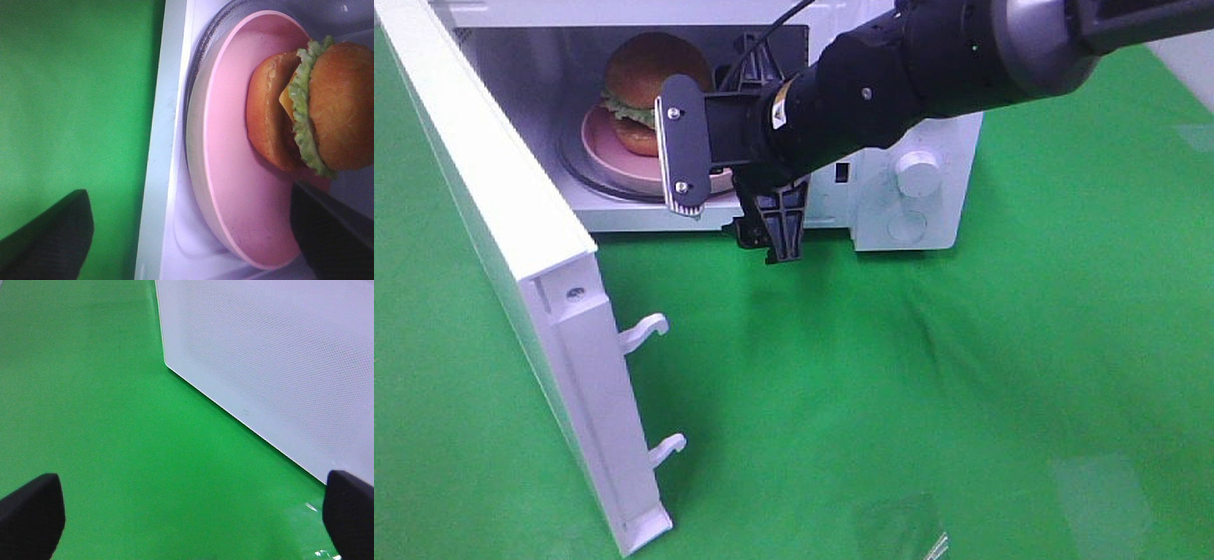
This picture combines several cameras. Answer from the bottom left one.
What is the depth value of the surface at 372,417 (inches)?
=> Somewhere near 11.3 inches.
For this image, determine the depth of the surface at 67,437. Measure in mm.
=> Roughly 468 millimetres from the viewpoint.
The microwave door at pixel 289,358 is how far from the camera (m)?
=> It's 0.326 metres away.
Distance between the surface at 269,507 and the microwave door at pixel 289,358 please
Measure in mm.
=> Estimated: 173 millimetres.
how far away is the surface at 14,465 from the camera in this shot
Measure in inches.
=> Approximately 17.4 inches.
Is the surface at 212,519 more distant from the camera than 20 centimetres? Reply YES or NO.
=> YES.
